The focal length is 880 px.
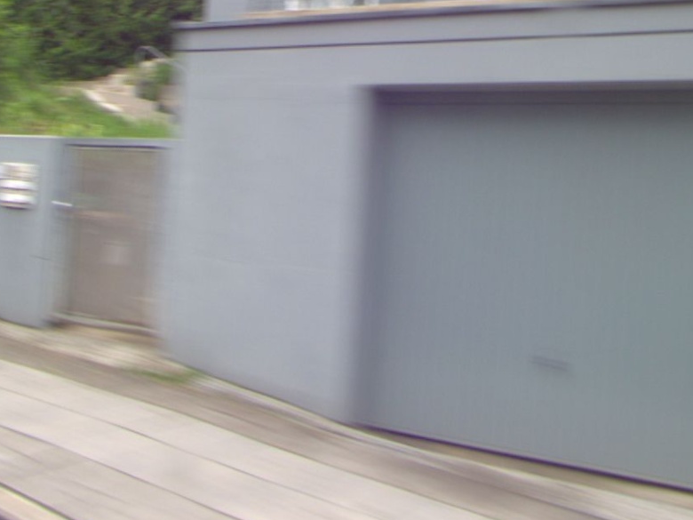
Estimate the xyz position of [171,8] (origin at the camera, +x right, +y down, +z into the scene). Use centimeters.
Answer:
(-328, -456, 1624)

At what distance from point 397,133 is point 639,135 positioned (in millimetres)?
1575

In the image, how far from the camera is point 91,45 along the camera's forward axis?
46.3ft

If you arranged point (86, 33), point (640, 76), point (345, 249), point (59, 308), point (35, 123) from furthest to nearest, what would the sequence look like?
point (86, 33), point (35, 123), point (59, 308), point (345, 249), point (640, 76)

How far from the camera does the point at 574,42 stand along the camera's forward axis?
5.02 meters

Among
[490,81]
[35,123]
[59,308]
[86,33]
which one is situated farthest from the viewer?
[86,33]

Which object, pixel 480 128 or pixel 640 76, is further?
pixel 480 128

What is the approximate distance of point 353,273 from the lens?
5790mm

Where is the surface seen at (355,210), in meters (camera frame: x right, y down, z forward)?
(0.06, -0.32, 5.75)

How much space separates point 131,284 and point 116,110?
515cm

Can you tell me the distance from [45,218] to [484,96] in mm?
3794

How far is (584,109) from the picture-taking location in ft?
17.2

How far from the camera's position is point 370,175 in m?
5.86

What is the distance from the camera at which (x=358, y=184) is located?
575 cm

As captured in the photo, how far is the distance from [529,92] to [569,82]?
32cm

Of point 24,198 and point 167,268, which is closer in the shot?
point 167,268

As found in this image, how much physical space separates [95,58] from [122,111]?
3300 mm

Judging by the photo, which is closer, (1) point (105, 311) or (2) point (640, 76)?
(2) point (640, 76)

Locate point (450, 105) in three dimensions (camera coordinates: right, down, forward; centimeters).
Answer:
(68, -98, 567)

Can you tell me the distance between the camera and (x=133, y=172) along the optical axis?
6.75 metres

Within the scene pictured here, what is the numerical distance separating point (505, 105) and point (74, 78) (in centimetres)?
1024

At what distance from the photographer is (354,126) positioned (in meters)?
5.74

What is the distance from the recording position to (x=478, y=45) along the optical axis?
208 inches
